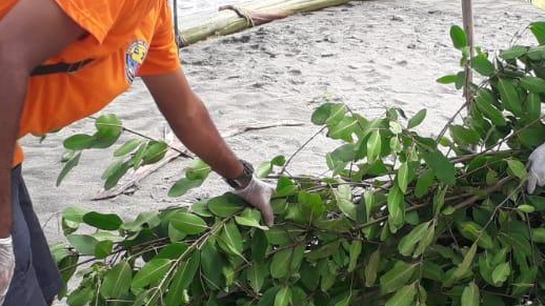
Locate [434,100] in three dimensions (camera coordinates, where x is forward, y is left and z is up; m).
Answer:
(6.31, -1.08, 0.35)

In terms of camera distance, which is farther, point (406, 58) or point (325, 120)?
point (406, 58)

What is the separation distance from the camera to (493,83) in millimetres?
3164

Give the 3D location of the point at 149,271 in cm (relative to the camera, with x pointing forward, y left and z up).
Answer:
(268, 34, -33)

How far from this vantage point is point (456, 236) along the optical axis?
10.1 feet

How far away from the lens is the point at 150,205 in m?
4.79

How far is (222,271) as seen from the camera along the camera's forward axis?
2798mm

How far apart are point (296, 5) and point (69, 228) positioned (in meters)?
5.94

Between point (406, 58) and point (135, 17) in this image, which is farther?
point (406, 58)

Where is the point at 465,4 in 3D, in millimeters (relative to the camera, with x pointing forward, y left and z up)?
(4416, -904, 695)

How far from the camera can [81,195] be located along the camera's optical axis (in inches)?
197

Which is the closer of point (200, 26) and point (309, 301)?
point (309, 301)

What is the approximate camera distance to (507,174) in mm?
3121

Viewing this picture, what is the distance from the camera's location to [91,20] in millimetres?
1917

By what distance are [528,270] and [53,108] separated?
152 centimetres

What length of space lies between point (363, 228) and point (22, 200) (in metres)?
1.04

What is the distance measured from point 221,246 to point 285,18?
603 cm

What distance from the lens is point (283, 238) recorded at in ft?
9.46

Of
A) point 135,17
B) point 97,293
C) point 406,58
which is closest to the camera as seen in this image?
point 135,17

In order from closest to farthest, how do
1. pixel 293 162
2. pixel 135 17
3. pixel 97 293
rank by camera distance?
pixel 135 17
pixel 97 293
pixel 293 162

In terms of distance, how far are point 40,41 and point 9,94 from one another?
4.6 inches

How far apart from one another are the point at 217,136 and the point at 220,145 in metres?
0.03

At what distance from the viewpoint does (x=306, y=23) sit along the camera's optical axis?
8.42 metres
